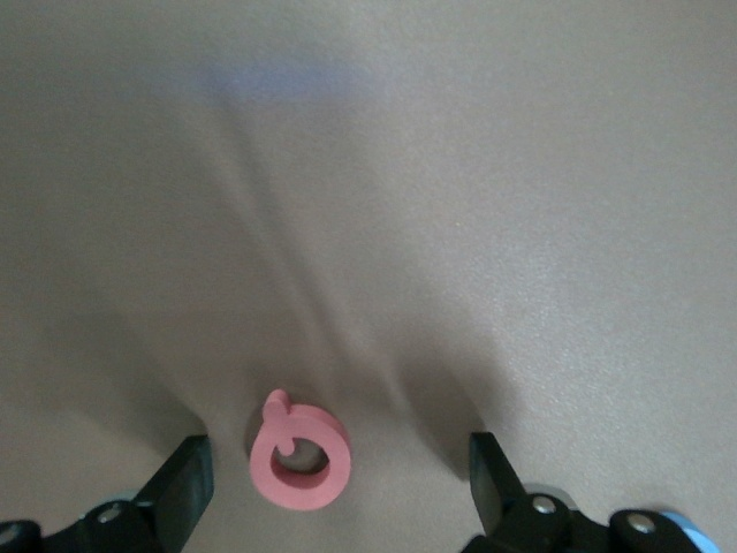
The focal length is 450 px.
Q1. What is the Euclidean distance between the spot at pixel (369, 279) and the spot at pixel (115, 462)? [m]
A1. 0.105 meters

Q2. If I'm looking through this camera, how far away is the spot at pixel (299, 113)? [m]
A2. 0.131 meters

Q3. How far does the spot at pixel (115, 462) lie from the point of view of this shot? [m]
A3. 0.148 meters

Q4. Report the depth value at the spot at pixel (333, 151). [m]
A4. 0.132 meters

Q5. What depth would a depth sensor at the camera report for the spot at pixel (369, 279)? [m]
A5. 0.138 meters

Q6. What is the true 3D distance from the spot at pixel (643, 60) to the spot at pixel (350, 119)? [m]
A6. 0.087 meters

